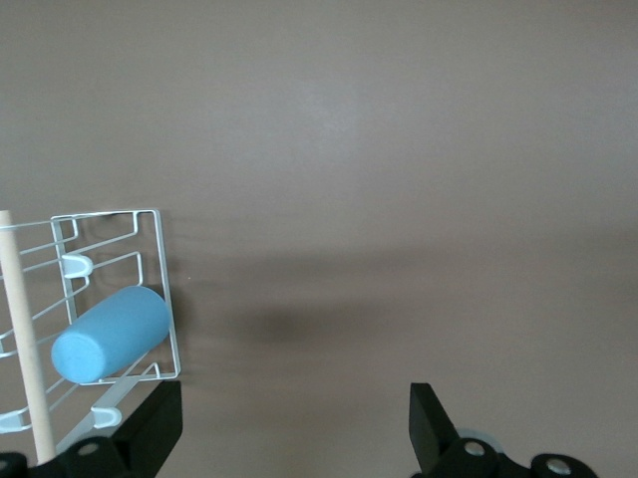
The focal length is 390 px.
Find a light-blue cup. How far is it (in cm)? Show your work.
Position in the image: (130, 323)
Edges: (92, 307), (129, 364)
Size in pixels = sqrt((129 - 92)^2 + (364 - 307)^2) = 68 px
True size ≈ 6.9 cm
Distance from the camera = focal length * true size / size in pixels = 390 * 6.9 / 68 = 39.6 cm
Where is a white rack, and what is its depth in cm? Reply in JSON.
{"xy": [74, 264], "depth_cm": 34.6}
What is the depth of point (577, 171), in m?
0.49
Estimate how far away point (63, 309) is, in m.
0.51
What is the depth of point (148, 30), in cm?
45.4
